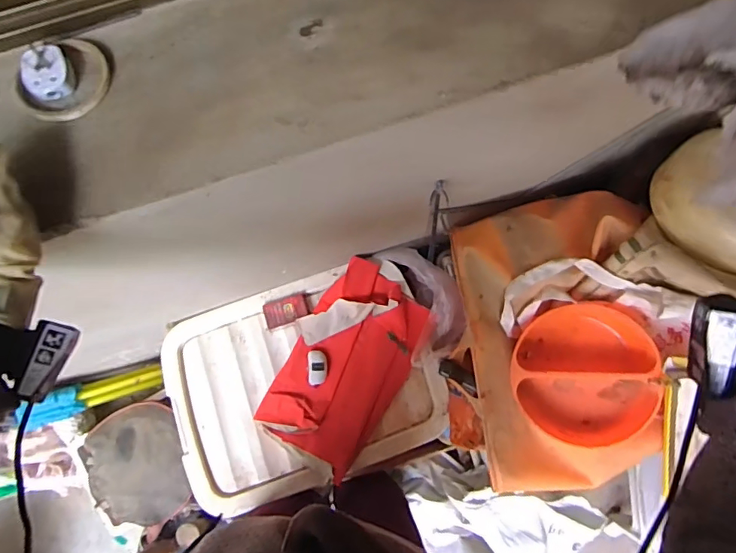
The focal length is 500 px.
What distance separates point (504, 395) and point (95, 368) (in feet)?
3.053

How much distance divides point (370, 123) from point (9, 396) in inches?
16.00

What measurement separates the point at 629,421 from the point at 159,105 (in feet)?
2.922

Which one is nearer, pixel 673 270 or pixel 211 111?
pixel 211 111

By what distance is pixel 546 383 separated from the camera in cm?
94.1

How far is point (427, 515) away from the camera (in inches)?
48.45

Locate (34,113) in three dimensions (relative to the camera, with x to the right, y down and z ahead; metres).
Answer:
(-0.334, -0.163, 0.498)

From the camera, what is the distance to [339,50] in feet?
1.688

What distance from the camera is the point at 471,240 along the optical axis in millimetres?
919

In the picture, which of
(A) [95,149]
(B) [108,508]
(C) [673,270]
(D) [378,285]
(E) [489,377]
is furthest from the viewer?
(B) [108,508]

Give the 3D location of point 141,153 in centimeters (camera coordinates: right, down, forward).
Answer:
(-22.3, -12.1, 49.0)

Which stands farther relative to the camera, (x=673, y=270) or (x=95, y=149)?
(x=673, y=270)

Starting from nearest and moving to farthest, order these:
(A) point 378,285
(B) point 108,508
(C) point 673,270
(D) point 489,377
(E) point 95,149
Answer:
(E) point 95,149 < (C) point 673,270 < (D) point 489,377 < (A) point 378,285 < (B) point 108,508

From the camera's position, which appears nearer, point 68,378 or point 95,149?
point 95,149

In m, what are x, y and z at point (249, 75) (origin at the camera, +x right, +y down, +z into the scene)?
(-0.122, -0.206, 0.510)

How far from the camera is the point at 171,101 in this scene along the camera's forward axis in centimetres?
50.0

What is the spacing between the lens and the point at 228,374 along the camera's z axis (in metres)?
1.036

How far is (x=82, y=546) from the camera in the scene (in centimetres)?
138.1

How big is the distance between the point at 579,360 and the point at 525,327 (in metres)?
0.134

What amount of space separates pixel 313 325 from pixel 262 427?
22.7cm

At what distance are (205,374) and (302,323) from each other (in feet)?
0.741

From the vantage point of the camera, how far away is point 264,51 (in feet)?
1.687

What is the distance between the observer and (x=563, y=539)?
1158 mm
